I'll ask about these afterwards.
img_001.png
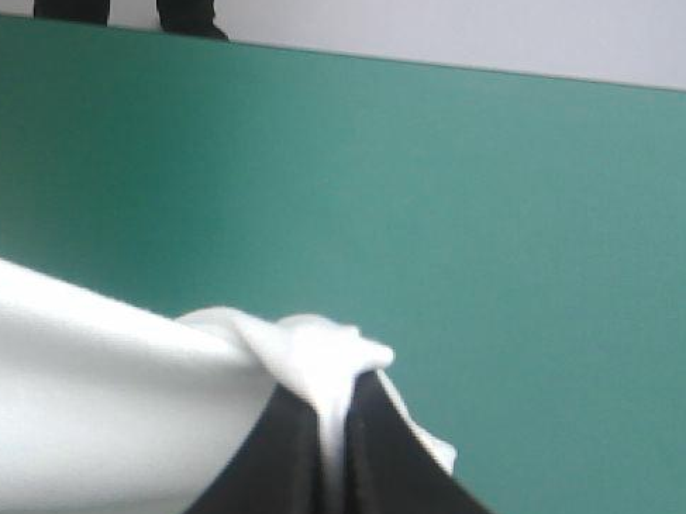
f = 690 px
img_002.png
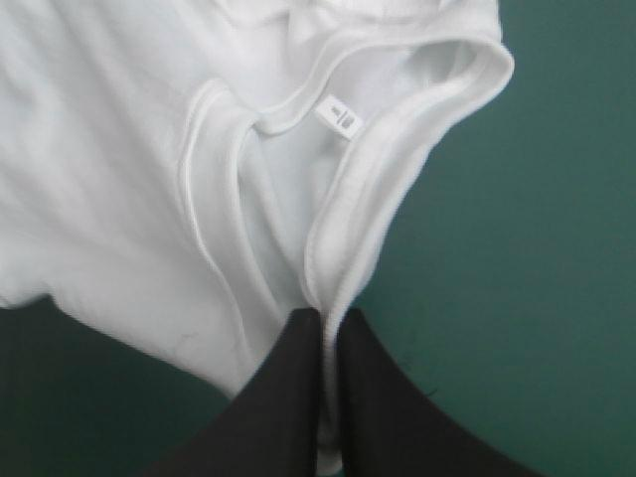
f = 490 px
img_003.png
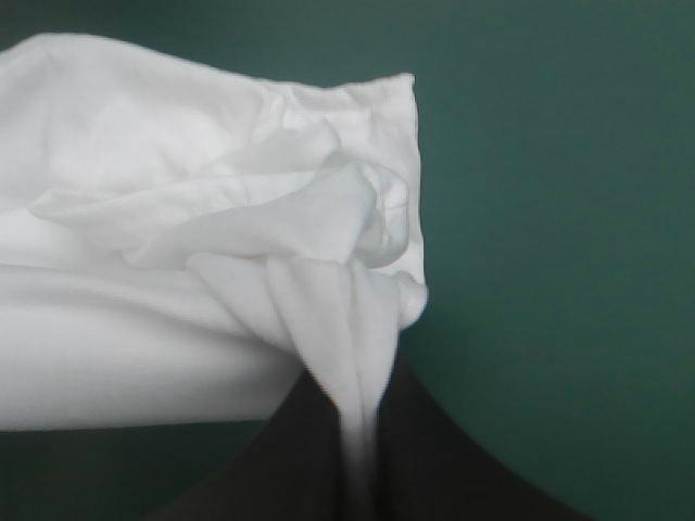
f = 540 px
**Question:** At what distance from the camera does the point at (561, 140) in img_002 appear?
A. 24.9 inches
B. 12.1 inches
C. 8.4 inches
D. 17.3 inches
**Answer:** B

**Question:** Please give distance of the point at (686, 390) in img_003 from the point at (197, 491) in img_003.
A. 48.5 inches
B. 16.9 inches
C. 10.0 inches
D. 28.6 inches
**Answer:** C

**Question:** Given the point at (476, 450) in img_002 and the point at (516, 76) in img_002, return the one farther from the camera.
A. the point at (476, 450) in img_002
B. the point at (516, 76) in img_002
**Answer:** B

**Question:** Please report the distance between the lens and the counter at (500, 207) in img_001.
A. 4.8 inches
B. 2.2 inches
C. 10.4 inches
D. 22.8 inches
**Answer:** D

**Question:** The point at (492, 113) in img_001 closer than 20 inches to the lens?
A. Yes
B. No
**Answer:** B

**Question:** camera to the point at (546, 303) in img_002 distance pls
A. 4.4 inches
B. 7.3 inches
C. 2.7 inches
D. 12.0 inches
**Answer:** D

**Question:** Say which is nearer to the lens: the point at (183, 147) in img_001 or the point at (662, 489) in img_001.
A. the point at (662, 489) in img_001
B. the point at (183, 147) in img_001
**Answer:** A

